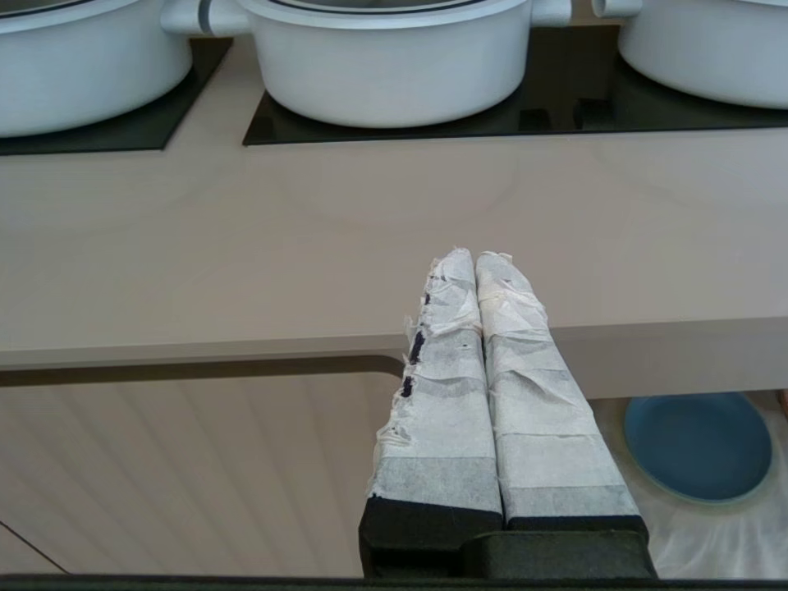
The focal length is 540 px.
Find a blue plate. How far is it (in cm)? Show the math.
Pixel: (696, 433)
Opposite edges: (631, 452), (771, 445)
Apparent size = sqrt((771 - 631)^2 + (452 - 445)^2) = 140 px
Real size ≈ 18.6 cm
Distance from the camera = focal length * real size / apparent size = 540 * 18.6 / 140 = 71.7 cm
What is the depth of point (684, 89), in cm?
60.8
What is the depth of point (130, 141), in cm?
55.8
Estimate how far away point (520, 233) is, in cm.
43.7
